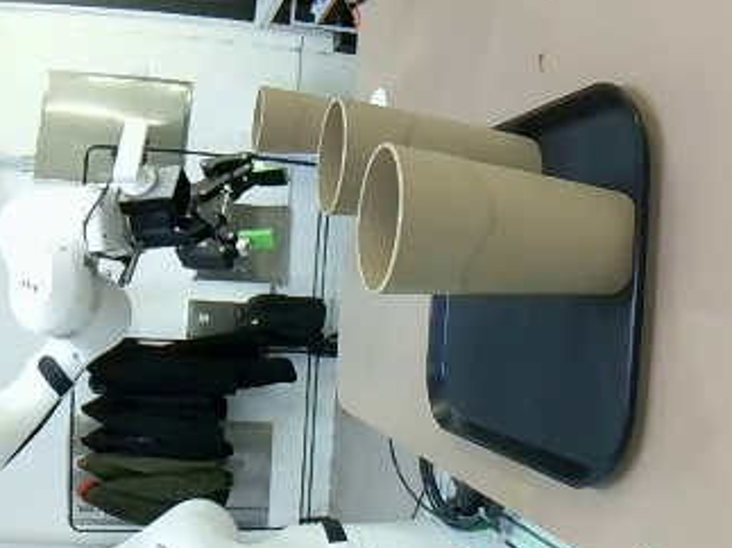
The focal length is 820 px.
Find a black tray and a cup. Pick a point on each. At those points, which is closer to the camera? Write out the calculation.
Black tray: pixel (531, 372), depth ≈ 61.4 cm
Cup: pixel (452, 225), depth ≈ 43.2 cm
Depths: 43.2 < 61.4
Answer: cup
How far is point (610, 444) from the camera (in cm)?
49.7
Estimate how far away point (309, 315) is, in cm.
420.5
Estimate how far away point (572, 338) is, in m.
0.557
